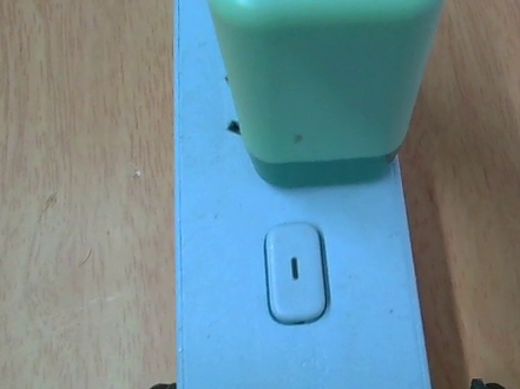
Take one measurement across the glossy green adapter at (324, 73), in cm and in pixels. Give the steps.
Physical span ≈ 2.4 cm
Opposite edges: (228, 73), (422, 73)
Span in pixels = 422 - 228 = 194 px
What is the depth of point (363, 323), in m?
0.081
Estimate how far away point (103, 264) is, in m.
0.112
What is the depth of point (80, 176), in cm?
11.9
